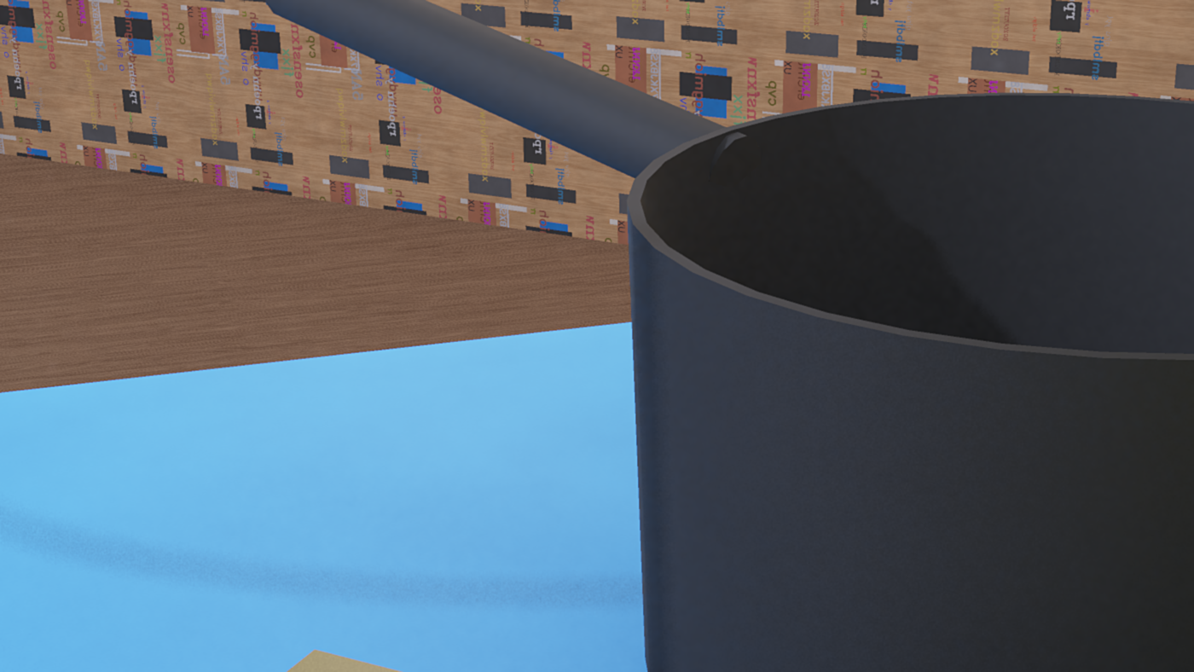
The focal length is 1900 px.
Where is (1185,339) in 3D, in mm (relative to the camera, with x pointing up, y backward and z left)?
(-1, -515, -159)

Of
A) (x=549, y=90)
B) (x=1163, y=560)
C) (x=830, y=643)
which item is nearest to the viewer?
(x=1163, y=560)

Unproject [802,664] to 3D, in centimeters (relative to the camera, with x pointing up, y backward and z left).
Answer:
(-6.5, -37.7, -4.1)

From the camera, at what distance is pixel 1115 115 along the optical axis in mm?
505

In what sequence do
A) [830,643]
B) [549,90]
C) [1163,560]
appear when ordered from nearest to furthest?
[1163,560]
[830,643]
[549,90]

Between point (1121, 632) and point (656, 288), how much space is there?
114mm

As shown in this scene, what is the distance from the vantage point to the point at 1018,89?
8.998ft

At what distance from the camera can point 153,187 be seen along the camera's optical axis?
3.526m

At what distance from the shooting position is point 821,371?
0.351 meters

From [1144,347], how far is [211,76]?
10.145 ft

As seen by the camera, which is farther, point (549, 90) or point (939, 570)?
point (549, 90)

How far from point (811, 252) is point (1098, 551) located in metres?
0.182

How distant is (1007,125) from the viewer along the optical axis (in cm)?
51.1

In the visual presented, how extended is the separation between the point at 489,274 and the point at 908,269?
2.506 meters

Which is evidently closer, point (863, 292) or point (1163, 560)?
point (1163, 560)

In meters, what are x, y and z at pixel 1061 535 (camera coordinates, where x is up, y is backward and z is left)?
(-0.036, -0.340, -0.083)

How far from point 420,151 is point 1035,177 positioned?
2816mm

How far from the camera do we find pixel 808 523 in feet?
1.197

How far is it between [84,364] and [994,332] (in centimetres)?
229.5

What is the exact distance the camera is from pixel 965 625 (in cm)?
35.3

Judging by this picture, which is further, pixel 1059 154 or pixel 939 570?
pixel 1059 154

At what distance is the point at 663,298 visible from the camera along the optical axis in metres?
0.389

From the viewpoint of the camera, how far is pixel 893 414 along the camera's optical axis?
34.5 cm
